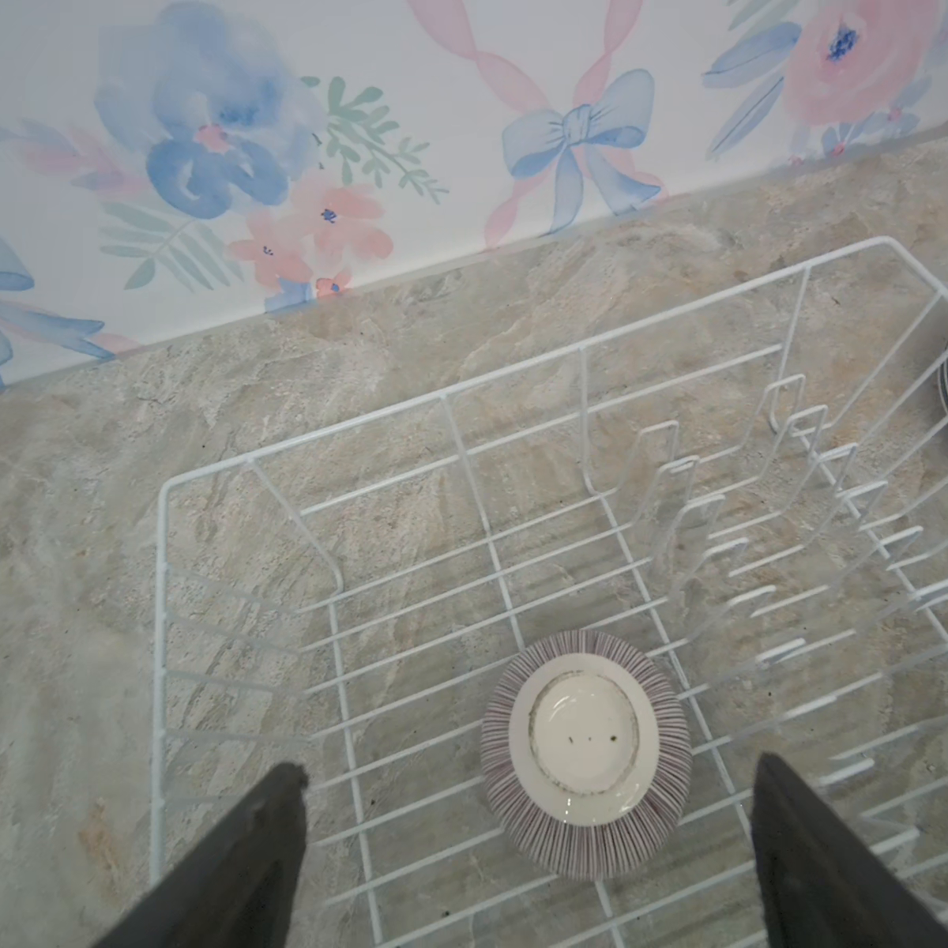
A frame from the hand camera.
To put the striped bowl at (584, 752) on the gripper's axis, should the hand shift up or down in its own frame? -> down
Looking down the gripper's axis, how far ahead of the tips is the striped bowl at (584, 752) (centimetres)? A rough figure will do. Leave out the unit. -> 10
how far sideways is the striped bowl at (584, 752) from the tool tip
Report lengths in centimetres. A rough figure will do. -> right by 3
